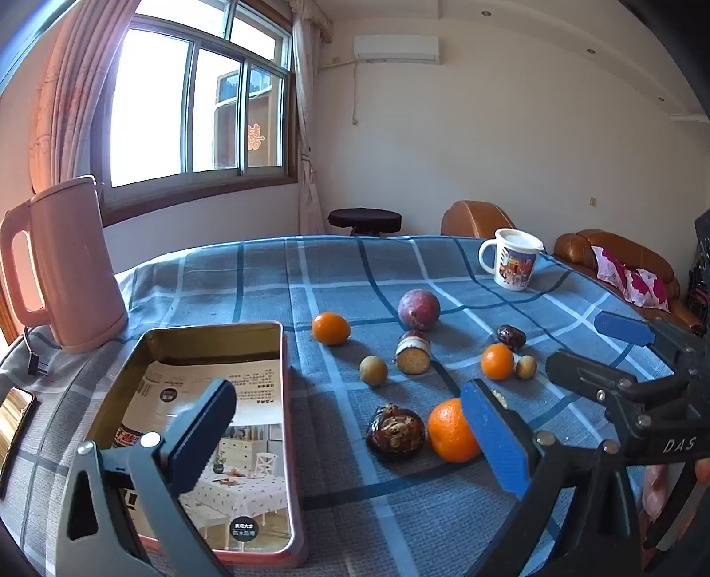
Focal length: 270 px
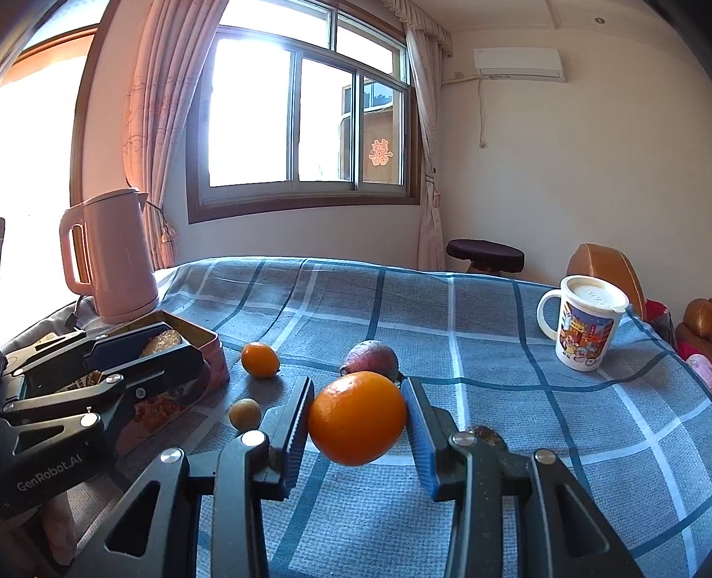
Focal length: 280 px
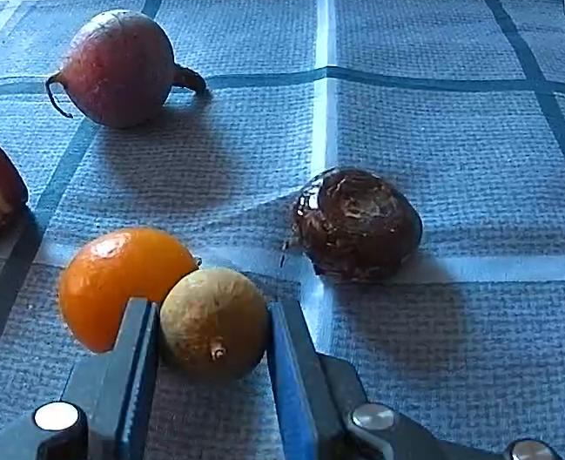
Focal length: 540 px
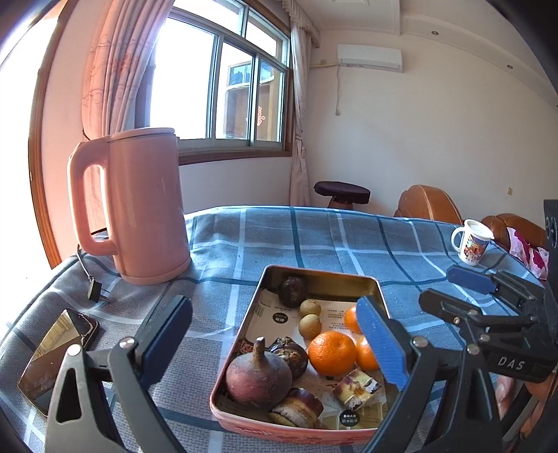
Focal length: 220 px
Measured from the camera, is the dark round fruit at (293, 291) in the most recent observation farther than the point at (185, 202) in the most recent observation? no
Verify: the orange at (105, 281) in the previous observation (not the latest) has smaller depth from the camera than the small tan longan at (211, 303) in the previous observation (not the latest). no
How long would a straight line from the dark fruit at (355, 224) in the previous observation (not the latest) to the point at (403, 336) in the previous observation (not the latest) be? 3.6 centimeters
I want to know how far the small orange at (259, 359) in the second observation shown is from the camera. 26.3 centimeters
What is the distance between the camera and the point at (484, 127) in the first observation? 185.9 centimeters
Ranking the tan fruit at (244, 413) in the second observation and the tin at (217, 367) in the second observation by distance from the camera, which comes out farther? the tin
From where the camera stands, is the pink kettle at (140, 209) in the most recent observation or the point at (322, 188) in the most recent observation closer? the pink kettle at (140, 209) in the most recent observation
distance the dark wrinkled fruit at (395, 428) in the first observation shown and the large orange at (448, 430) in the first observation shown 3.6 centimeters
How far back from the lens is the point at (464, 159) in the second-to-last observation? 20.0 centimeters
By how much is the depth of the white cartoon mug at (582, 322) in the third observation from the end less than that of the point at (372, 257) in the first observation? 22.3 centimeters
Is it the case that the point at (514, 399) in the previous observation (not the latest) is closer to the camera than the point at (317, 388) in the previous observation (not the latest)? no
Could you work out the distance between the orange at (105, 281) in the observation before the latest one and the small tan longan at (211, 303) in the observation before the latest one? 3.8 centimeters
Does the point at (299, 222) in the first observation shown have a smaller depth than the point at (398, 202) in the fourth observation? no
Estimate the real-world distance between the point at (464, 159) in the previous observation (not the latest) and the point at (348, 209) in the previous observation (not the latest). 7.1 centimeters
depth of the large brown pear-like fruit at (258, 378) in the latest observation 12.4 centimeters
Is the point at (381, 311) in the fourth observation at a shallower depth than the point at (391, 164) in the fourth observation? yes
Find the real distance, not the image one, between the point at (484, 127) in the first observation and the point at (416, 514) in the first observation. 274.1 centimeters
